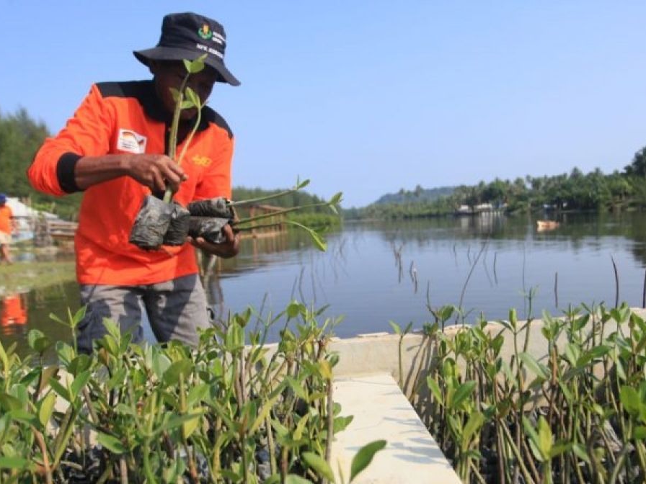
the black bucket hat near (190, 43) distance from lens (meters) ... 2.0
range to the orange jacket near (125, 194) (meters) ... 2.0
